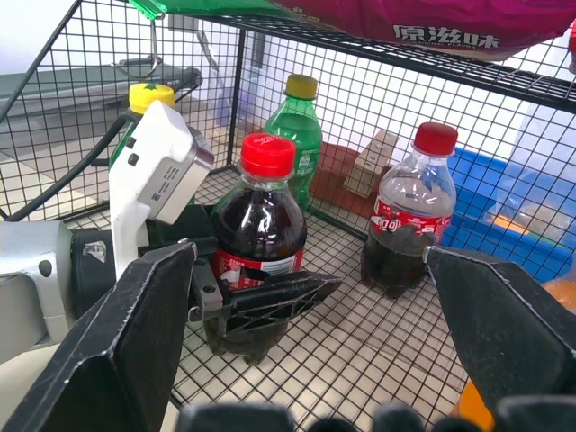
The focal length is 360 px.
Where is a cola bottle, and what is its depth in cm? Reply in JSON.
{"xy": [410, 218], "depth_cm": 28.6}
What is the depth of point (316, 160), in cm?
37.4
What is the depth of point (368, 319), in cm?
30.3
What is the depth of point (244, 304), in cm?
18.3
